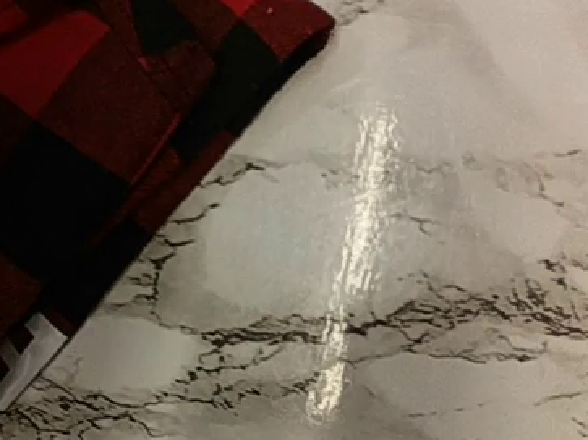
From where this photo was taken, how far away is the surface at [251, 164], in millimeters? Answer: roughly 165 millimeters
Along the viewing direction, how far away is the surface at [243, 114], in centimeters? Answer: roughly 16.1 centimeters
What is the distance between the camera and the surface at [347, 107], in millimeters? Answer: roughly 164 millimeters
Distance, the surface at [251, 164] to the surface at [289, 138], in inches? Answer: roughly 0.5 inches
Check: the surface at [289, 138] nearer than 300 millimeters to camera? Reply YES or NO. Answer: YES
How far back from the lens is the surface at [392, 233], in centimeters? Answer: roughly 15.5 centimeters
